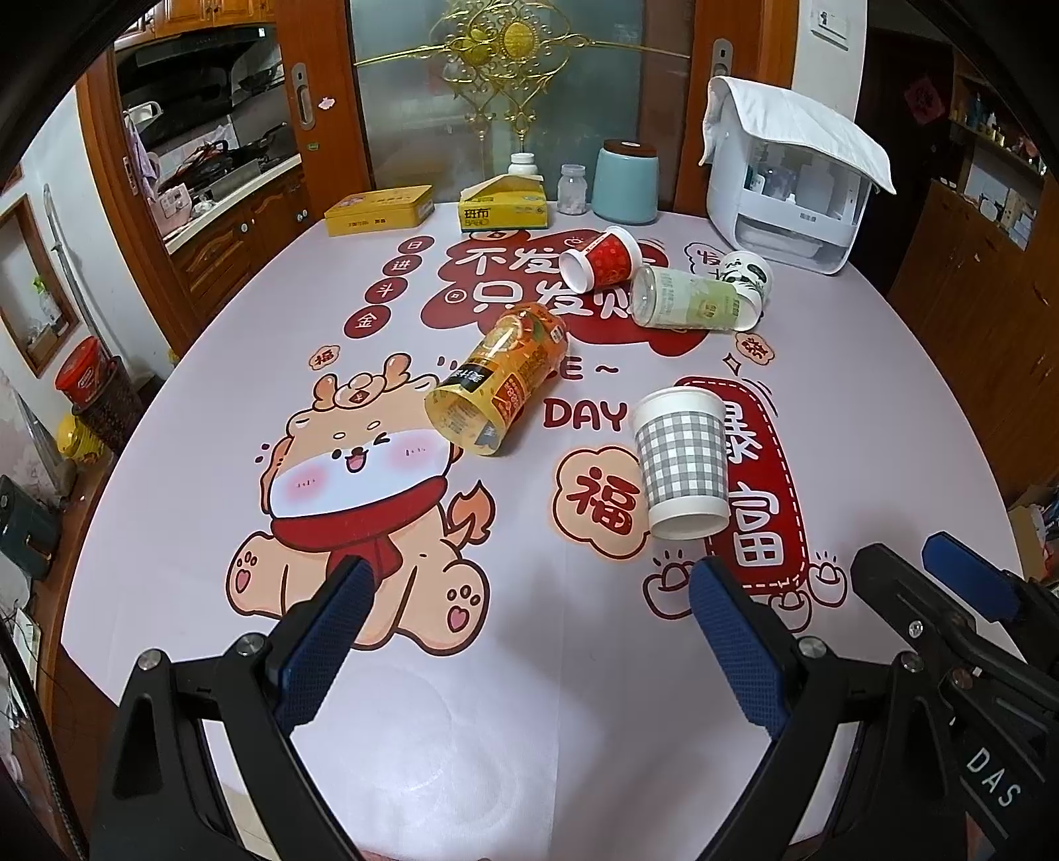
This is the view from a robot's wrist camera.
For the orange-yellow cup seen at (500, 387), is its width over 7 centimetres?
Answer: No.
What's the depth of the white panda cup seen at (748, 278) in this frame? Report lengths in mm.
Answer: The camera is 376 millimetres from the white panda cup seen at (748, 278).
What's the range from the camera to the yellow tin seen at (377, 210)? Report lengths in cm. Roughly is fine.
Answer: 57 centimetres from the camera.
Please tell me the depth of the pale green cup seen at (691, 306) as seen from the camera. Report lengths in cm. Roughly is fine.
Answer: Roughly 36 centimetres.
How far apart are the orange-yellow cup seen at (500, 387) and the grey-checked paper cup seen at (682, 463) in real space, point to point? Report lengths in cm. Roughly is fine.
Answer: Looks like 13 centimetres.
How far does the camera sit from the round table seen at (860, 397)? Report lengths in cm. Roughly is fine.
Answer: Somewhere near 35 centimetres.
